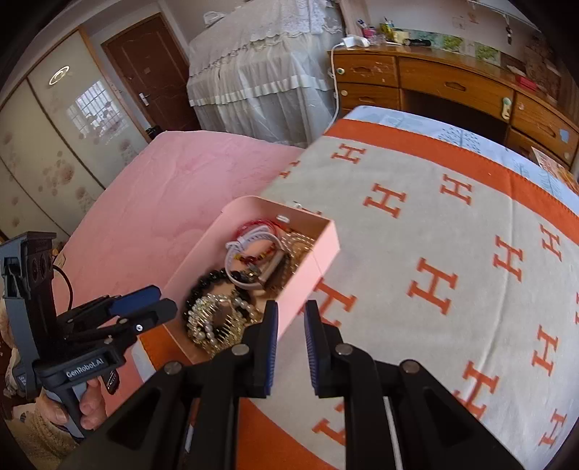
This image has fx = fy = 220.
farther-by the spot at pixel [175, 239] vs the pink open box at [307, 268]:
36 centimetres
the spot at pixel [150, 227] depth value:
64 centimetres
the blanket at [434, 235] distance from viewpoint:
20 centimetres
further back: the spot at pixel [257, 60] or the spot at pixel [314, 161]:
the spot at pixel [257, 60]
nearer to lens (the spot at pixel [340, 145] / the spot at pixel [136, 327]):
the spot at pixel [136, 327]
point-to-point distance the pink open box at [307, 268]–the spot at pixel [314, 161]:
21 centimetres
